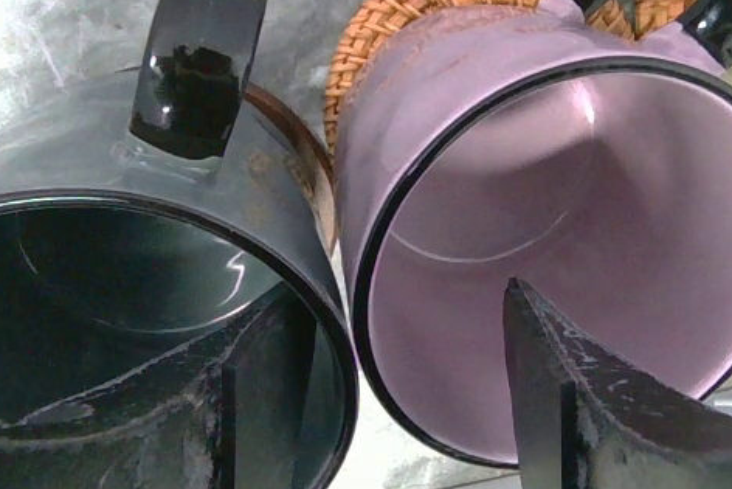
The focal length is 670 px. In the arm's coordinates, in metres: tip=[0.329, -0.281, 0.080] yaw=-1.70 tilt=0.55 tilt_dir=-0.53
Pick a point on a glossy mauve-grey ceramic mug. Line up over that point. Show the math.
Glossy mauve-grey ceramic mug: at (559, 159)
Spot straight below the gripper: (366, 185)
Gap right in the image ≈ 0.057 m
Gap up in the image ≈ 0.009 m
Image right, in the arm's axes = (cos(yaw), sin(yaw)) = (cos(-1.70), sin(-1.70)) = (-0.129, -0.992)
Image up, in the arm's axes = (-sin(yaw), cos(yaw)) = (0.992, -0.129)
Move = gap right × image right + gap up × image up = 0.057 × (-0.129, -0.992) + 0.009 × (0.992, -0.129) = (0.002, -0.058) m
Goal = tip + move = (0.329, -0.281) + (0.002, -0.058) = (0.331, -0.339) m
Distance to move = √(0.002² + (-0.058)²) = 0.058 m
Already lined up (within 0.02 m)? 0.058 ≥ 0.02, so no
